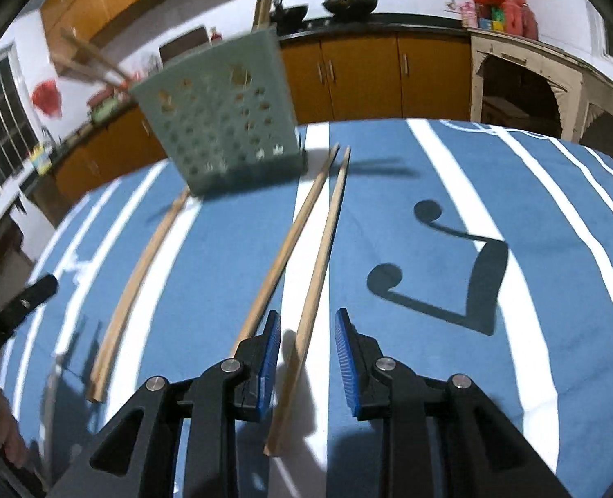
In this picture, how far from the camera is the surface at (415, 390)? 0.063 m.
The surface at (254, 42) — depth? 0.137 m.
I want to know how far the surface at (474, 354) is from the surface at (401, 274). 0.067 m.
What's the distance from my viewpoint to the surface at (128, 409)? 0.050 m.
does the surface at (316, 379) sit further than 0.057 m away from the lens Yep.
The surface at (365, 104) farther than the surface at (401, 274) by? 1.021 m.
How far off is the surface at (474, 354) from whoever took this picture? 0.105 m.
